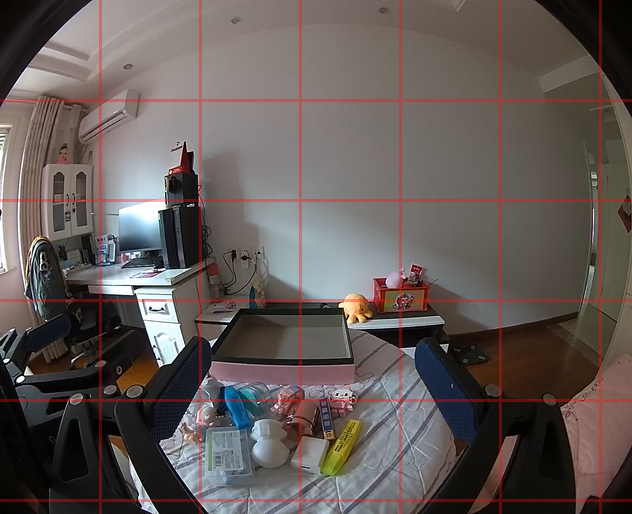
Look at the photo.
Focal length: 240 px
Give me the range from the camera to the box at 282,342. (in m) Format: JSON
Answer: {"value_m": 0.56}
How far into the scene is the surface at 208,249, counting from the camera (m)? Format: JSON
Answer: {"value_m": 1.59}
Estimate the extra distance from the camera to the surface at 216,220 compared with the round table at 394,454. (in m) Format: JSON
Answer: {"value_m": 1.30}
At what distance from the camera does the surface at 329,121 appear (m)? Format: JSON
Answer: {"value_m": 1.36}
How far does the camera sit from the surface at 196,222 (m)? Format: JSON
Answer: {"value_m": 1.40}
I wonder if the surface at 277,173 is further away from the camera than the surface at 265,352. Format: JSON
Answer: {"value": true}
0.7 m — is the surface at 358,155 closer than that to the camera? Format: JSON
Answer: {"value": false}
